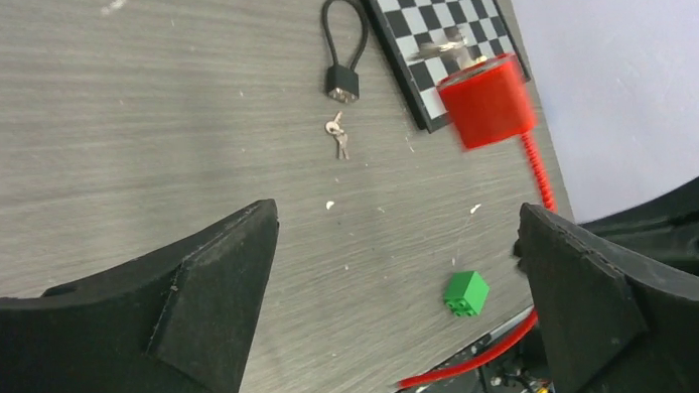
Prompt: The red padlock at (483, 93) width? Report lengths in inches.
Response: about 1.3 inches

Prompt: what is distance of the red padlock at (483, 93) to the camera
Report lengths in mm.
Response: about 173 millimeters

